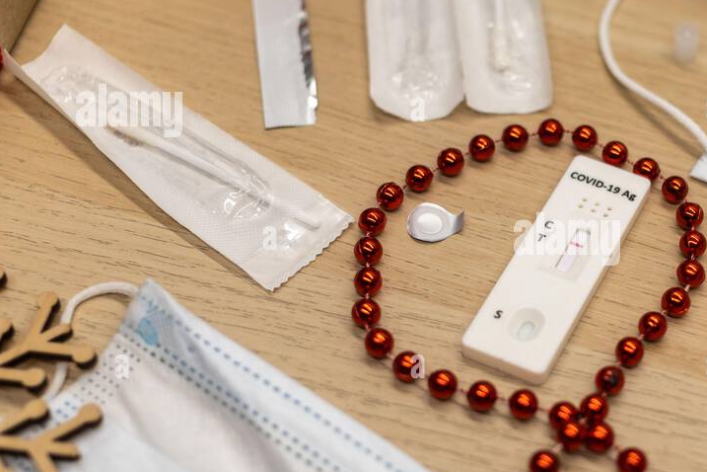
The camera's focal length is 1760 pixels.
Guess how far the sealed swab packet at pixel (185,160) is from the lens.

0.454 m.

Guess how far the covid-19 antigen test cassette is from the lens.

0.438 m.

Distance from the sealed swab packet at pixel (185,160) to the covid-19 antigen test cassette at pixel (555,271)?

0.101 m.

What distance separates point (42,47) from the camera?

0.475 m.

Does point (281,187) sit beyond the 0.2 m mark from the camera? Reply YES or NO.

YES.

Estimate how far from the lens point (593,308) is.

0.439 m.

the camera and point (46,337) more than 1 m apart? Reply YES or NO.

NO.

